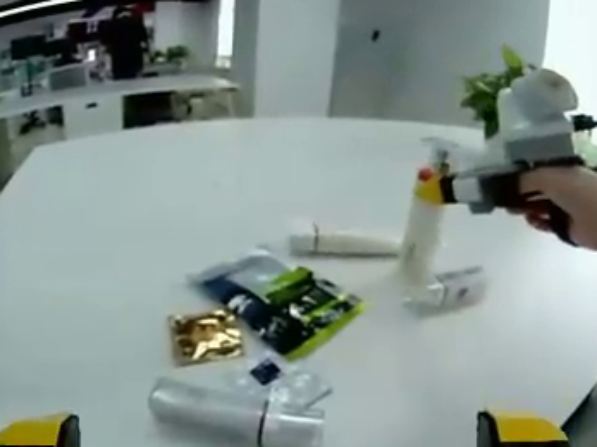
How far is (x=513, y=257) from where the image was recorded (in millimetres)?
504

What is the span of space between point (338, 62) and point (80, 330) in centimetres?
378.2

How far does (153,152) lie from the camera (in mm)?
810

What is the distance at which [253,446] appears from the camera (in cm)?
21.6

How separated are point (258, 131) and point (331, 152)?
257 millimetres

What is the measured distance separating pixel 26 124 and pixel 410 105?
15.432 ft

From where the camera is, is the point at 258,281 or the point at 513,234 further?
the point at 513,234

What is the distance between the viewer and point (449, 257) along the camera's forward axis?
1.572 feet

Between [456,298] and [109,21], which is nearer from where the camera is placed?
[456,298]

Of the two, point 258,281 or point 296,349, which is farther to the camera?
point 258,281

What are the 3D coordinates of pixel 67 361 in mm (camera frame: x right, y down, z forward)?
(-200, 117, 253)

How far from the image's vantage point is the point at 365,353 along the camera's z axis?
308 mm

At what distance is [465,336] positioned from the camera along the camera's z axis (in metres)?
0.337

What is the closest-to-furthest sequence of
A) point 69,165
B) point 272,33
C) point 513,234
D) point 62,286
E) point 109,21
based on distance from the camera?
point 62,286, point 513,234, point 69,165, point 272,33, point 109,21

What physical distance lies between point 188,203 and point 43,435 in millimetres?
504

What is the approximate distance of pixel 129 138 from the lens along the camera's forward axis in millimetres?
935

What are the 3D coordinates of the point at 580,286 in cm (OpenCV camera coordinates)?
(45.2, 8.2, 44.4)

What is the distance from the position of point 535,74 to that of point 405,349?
271 millimetres

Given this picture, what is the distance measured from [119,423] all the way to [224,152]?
0.683 metres

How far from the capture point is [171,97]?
121.37 inches

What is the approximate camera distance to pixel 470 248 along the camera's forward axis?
20.15 inches

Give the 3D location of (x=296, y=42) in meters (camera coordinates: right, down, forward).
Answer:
(0.012, -1.469, 2.683)

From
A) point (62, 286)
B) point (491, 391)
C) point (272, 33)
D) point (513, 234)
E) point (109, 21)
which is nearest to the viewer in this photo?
point (491, 391)
